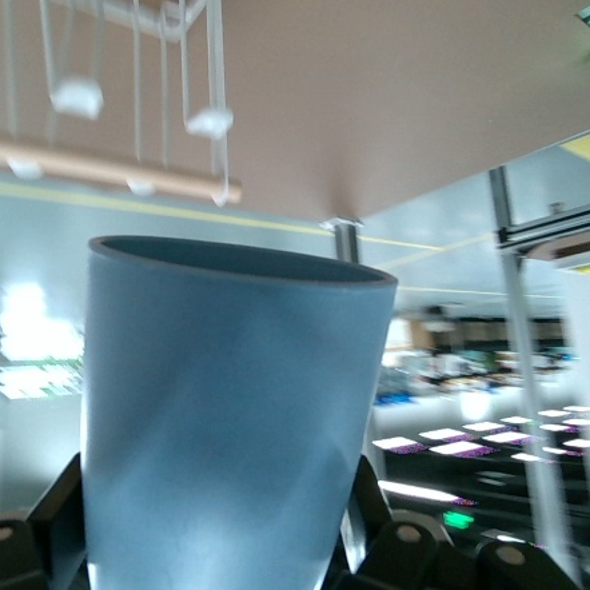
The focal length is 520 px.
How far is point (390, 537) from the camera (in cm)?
10.8
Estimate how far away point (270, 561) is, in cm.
11.0
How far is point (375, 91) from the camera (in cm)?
54.8
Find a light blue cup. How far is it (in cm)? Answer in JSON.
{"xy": [224, 405], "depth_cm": 9.8}
